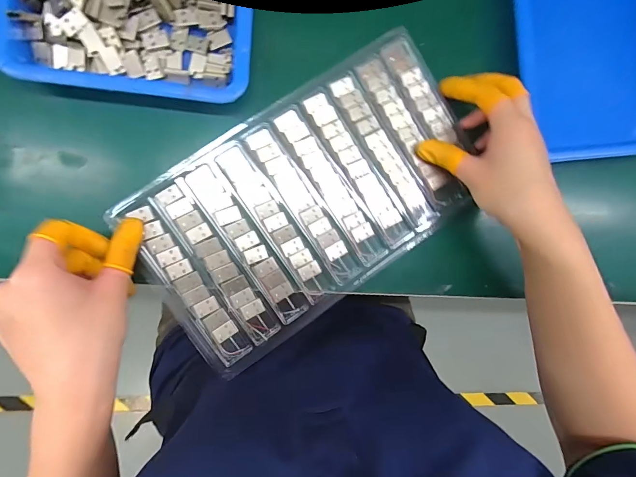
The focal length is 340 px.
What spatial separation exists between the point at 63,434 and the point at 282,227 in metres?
0.20

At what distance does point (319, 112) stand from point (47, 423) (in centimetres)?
28.8

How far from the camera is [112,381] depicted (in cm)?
22.8

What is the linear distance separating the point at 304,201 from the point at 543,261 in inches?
7.26

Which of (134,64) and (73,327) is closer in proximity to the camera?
(73,327)

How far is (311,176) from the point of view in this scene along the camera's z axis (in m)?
0.29

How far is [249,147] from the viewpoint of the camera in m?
0.28

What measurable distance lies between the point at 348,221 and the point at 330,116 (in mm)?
90

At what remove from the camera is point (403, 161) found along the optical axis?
30.0 cm

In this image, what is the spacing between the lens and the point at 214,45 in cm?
27.2

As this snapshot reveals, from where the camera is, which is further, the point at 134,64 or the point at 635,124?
the point at 635,124

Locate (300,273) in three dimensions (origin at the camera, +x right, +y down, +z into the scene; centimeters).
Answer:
(-1.5, 3.0, 28.9)

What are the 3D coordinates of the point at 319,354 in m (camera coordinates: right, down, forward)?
(0.002, 0.095, 0.282)

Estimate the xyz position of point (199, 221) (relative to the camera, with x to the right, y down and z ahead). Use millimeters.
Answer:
(-96, -14, 277)

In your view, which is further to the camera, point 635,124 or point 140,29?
point 635,124

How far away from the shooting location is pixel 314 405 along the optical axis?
208mm

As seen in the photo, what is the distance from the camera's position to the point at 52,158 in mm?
264

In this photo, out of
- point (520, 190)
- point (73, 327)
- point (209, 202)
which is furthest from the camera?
point (209, 202)

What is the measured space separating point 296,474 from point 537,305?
22.7cm

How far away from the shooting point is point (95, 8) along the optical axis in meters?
0.24

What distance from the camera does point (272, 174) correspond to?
0.28 metres

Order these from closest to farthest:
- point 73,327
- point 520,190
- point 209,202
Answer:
point 73,327 → point 520,190 → point 209,202

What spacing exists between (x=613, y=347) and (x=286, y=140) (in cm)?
29.5
